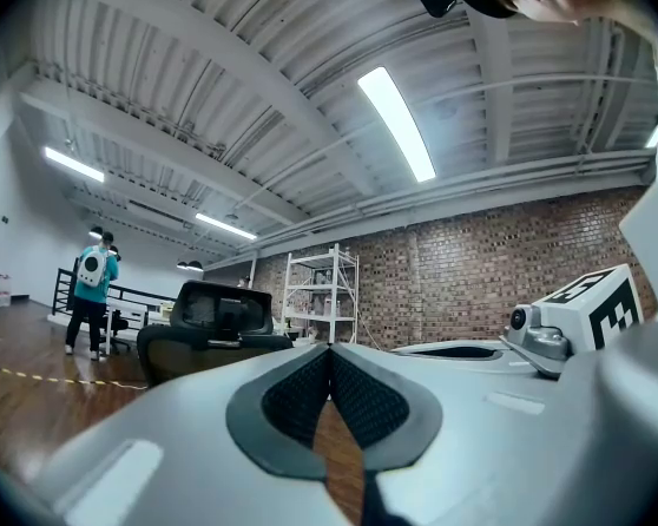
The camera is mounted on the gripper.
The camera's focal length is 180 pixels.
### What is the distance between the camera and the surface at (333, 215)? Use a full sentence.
Relative to the camera, the surface at (333, 215) sits at a depth of 2809mm.

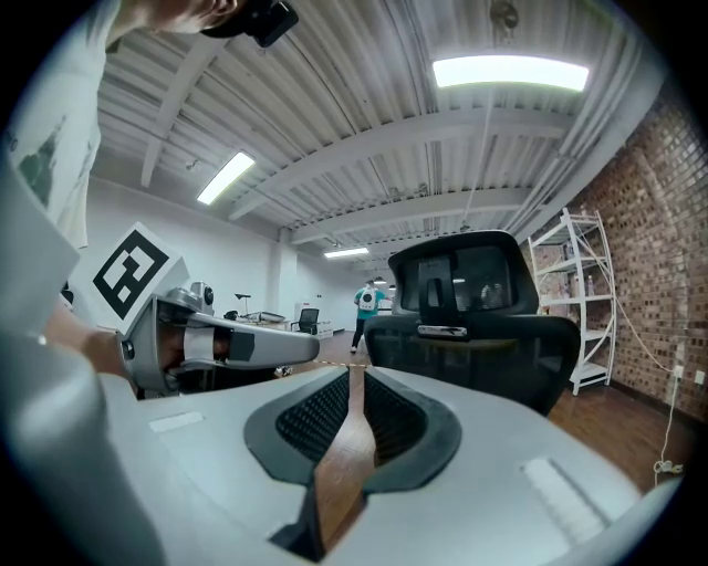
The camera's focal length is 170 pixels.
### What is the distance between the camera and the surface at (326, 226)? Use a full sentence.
Relative to the camera, the surface at (326, 226) sits at a depth of 3666mm.

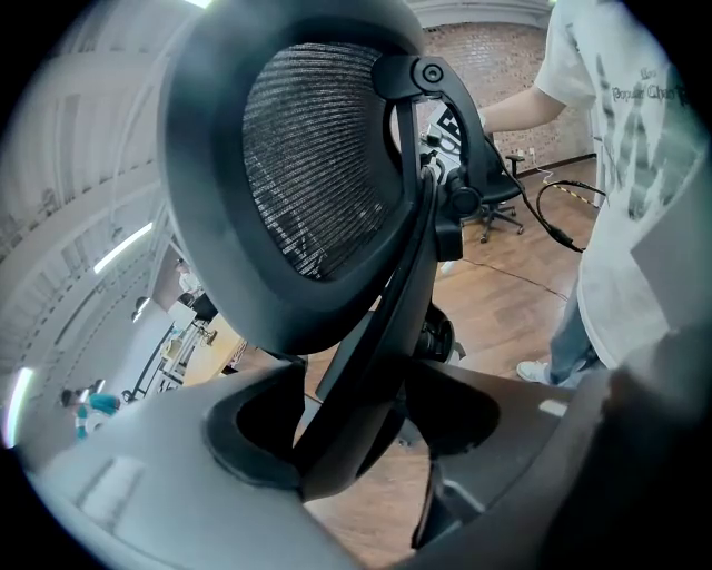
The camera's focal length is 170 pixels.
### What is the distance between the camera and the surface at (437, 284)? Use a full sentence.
Relative to the camera, the surface at (437, 284) sits at a depth of 1374mm.

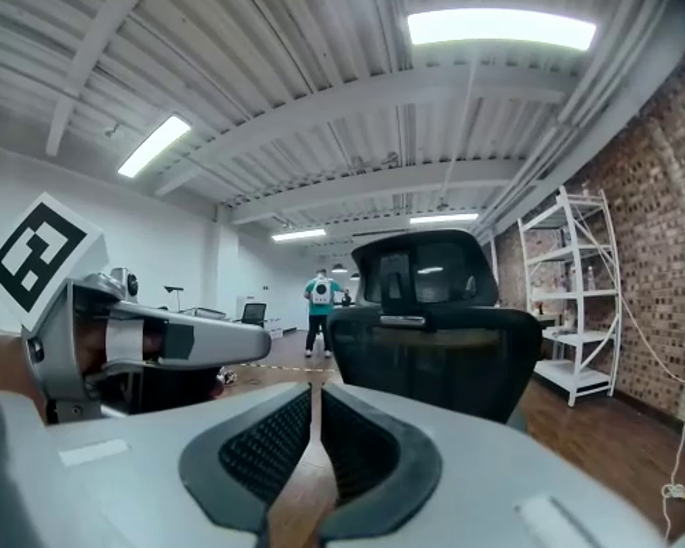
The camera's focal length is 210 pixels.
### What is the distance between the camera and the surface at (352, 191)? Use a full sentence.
Relative to the camera, the surface at (352, 191) sits at a depth of 3216mm.

